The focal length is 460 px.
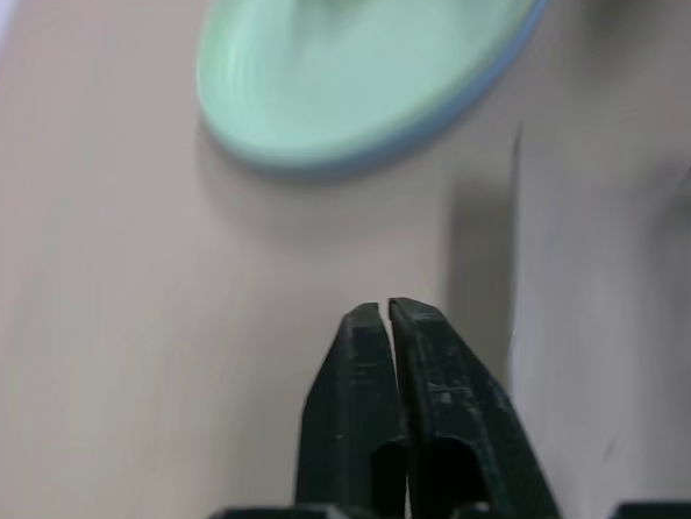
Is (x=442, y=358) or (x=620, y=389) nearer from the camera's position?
(x=442, y=358)

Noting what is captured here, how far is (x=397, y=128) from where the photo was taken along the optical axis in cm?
20.4

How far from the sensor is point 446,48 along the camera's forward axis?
0.678 feet

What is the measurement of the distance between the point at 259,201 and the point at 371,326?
168mm

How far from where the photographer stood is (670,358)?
137 millimetres

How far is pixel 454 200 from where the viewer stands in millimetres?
184

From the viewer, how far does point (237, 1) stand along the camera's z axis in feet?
0.956

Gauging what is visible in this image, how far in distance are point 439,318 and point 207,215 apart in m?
0.195

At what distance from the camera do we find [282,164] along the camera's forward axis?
0.771 feet

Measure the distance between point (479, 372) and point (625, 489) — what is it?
0.320ft

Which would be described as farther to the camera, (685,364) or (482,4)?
(482,4)

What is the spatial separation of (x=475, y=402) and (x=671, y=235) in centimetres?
12.1

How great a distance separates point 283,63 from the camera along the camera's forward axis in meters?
0.259

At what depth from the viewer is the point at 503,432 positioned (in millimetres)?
62

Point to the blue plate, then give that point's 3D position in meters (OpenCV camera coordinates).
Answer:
(478, 91), at (0.056, -0.071, 0.193)

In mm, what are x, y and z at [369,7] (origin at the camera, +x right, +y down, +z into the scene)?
(13, -134, 243)

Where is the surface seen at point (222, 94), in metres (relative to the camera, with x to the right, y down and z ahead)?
(-0.072, -0.097, 0.269)
